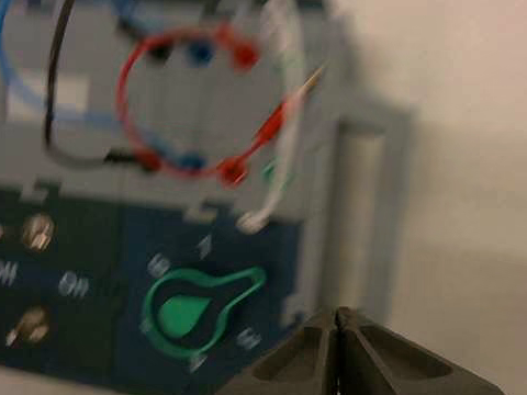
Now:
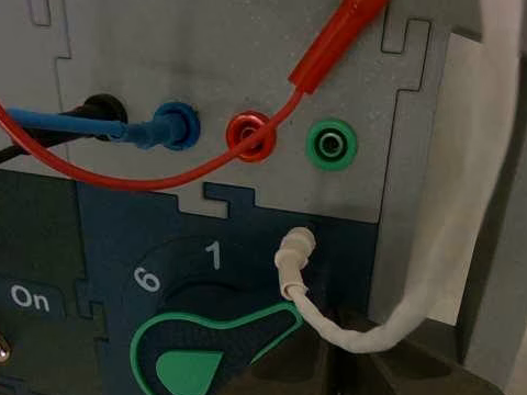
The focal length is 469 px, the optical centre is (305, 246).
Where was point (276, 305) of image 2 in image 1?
[245, 271]
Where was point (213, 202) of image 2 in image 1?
[208, 211]
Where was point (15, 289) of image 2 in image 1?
[67, 274]
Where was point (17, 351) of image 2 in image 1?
[53, 327]
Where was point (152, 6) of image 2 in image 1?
[187, 101]
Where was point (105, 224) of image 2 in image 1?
[139, 226]
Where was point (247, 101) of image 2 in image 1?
[234, 150]
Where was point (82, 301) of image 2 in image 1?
[112, 282]
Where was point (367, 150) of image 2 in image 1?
[299, 178]
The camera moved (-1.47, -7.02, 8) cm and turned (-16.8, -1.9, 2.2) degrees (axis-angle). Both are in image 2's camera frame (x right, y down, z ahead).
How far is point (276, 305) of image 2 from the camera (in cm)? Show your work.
Match in image 1: (245, 271)
Lens distortion: small
Corrected for the turn = (245, 271) rotated by (16.8, 1.9, -2.2) degrees = (258, 134)
Parallax in y = 134 - 305 = -171 px
Pixels from centre = 134 - 246 = -112 px
Depth = (focal length · move down - pixels from centre · move ahead) / parallax = (469 · (-7.02) - (-112) · 8) / (-171) = (-3292.38 - (-896)) / (-171) = -2396.38 / (-171) = 14.0 cm
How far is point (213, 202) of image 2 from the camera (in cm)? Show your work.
Match in image 1: (208, 211)
Lens distortion: small
Corrected for the turn = (208, 211) rotated by (16.8, 1.9, -2.2) degrees = (214, 70)
Parallax in y = 70 - 202 = -132 px
Pixels from centre = 70 - 246 = -176 px
Depth = (focal length · move down - pixels from centre · move ahead) / parallax = (469 · (-7.02) - (-176) · 8) / (-132) = (-3292.38 - (-1408)) / (-132) = -1884.38 / (-132) = 14.3 cm
